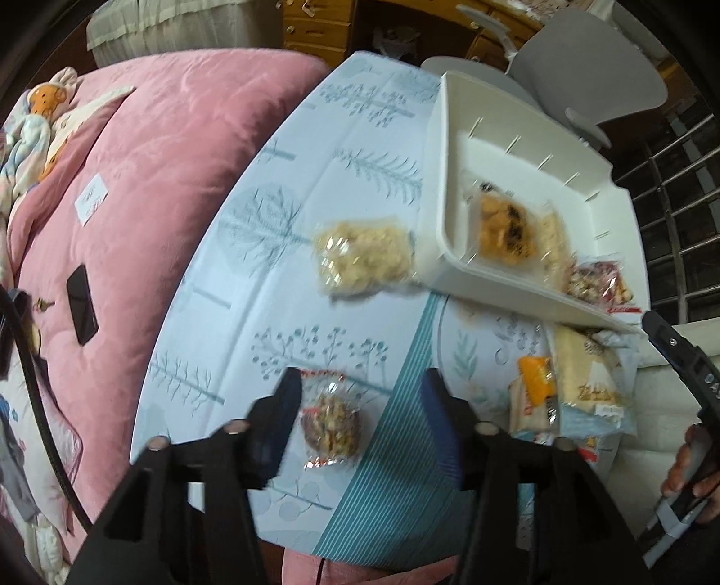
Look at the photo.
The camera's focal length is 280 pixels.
**Question:** What's the distance from my viewpoint to the point at (415, 478)? Give it in cm.
**Answer:** Around 22.4cm

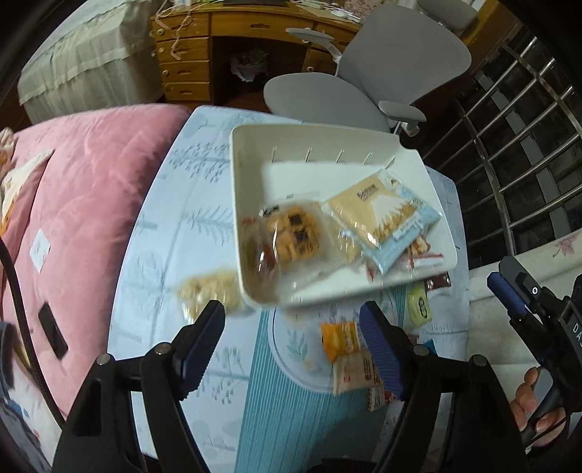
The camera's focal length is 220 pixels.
**Question:** What's the distance from my viewpoint to the point at (305, 171)? Give it in cm.
**Answer:** Around 37.0cm

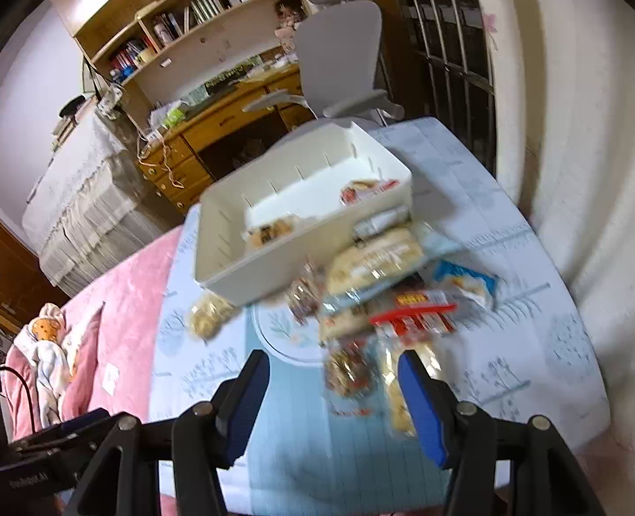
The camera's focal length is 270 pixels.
**Question:** What's the distance from my viewpoint to the point at (180, 122)? Give it in cm.
**Answer:** Around 125.0cm

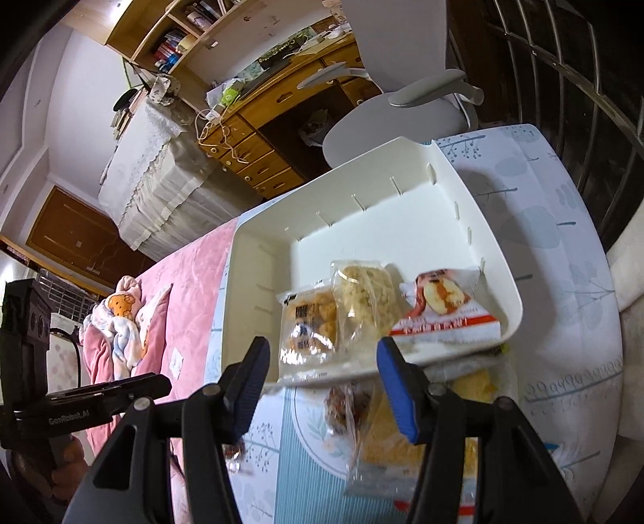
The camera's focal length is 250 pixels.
**Question:** What's the distance from my viewpoint to the point at (464, 97)? Give it in cm.
**Answer:** Around 45.8cm

